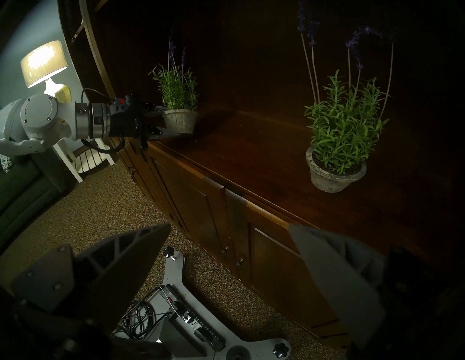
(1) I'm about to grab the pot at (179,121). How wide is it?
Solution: 8.1 centimeters
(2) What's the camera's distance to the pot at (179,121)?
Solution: 44.5 centimeters
